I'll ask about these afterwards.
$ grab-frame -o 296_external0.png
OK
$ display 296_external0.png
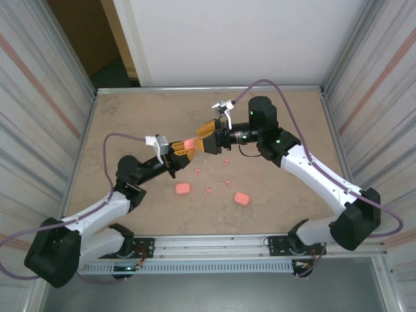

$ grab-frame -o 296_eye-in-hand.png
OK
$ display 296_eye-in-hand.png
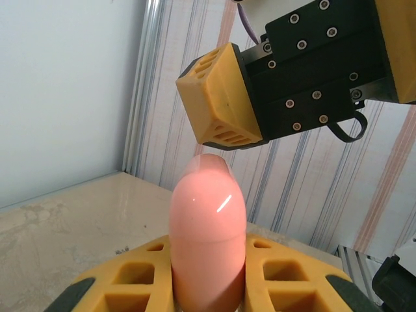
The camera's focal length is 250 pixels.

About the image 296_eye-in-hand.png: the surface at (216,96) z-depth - 10.2 centimeters
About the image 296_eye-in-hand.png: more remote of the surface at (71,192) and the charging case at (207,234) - The surface at (71,192)
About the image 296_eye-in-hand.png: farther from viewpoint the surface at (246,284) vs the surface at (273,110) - The surface at (273,110)
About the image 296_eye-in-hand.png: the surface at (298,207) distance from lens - 73.5 centimeters
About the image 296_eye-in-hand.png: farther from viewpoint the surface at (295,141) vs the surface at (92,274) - The surface at (295,141)
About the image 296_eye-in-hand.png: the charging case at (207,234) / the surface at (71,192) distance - 71.4 centimeters
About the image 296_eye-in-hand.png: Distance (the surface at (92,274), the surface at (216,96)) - 7.4 centimeters
